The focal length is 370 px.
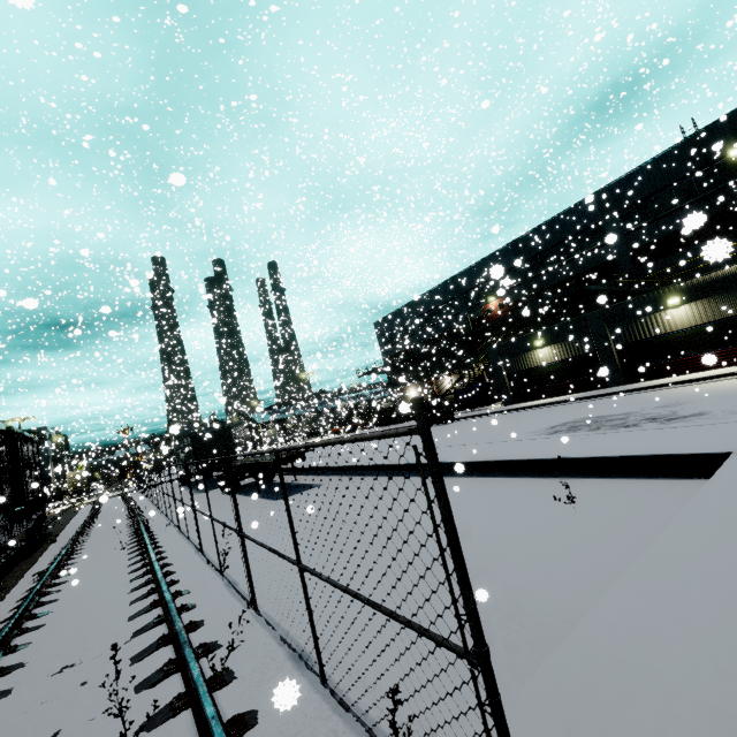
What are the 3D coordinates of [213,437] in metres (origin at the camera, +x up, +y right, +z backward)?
(-4.79, -10.83, -25.77)

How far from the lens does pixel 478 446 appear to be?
520 inches

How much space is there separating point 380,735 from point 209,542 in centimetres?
814

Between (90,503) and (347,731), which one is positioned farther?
(90,503)

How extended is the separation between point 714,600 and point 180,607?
241 inches

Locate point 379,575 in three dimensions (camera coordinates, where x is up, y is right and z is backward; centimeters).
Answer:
(-295, 16, -527)

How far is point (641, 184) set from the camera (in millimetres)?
27375

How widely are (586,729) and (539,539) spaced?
3969 mm

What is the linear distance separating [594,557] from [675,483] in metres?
3.23

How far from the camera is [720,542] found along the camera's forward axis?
3.67m

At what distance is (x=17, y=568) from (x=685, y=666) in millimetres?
17071

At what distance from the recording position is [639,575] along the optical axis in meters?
3.47

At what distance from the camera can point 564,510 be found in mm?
6688

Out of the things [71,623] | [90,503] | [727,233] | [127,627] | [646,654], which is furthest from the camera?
[90,503]

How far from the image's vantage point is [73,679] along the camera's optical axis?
166 inches

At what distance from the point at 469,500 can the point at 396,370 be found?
4437cm

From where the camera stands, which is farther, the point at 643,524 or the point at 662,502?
the point at 662,502

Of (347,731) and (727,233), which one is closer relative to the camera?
(347,731)

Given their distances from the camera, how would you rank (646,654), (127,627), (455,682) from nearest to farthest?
(646,654) → (455,682) → (127,627)

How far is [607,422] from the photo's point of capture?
13250 millimetres

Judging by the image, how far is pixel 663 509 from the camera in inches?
227

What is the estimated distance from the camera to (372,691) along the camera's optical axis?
300 centimetres

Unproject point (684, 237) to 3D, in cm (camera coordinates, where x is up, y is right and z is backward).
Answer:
(916, 2214, -2581)
